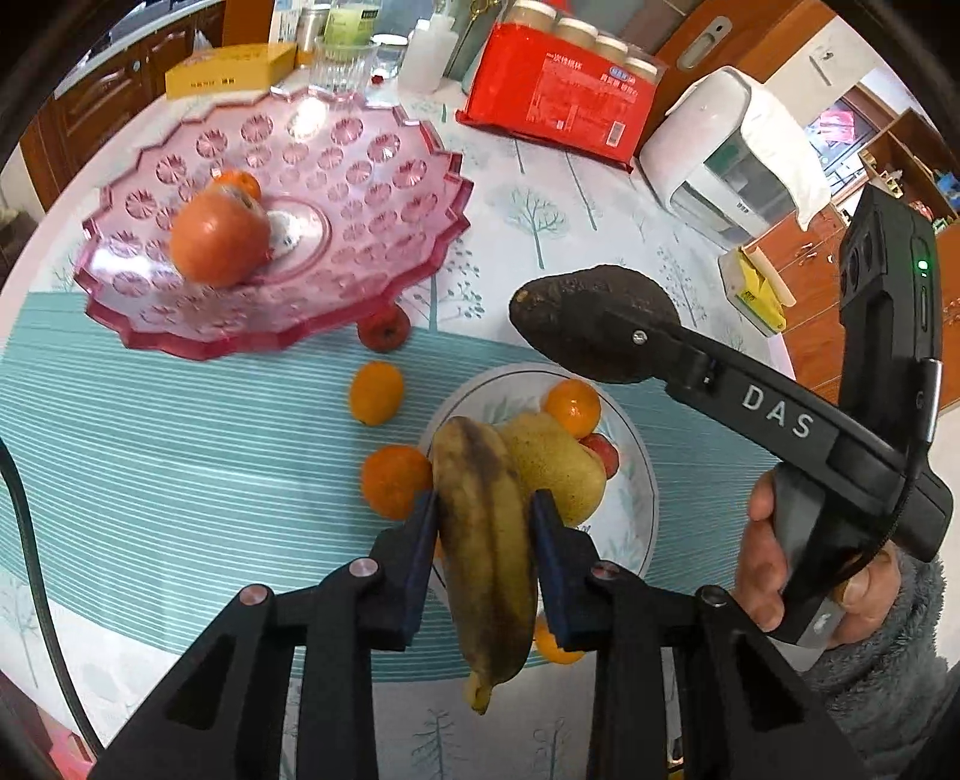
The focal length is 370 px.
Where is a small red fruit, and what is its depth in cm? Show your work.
Pixel: (384, 330)
Edges: (362, 343), (409, 317)
Size in the image = √((409 - 362)² + (343 - 317)²) = 54 px
Actual size ≈ 3.3 cm
Depth = focal length · actual size / size in the image = 370 · 3.3 / 54 = 22.6 cm
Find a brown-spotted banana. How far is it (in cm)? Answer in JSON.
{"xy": [489, 558], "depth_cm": 10.3}
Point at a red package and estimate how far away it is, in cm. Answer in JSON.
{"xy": [558, 102], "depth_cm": 34.8}
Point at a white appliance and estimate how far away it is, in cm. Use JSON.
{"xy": [729, 156], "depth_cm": 35.5}
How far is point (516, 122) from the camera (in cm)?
36.3
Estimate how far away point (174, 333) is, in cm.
12.5
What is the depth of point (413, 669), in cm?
17.5
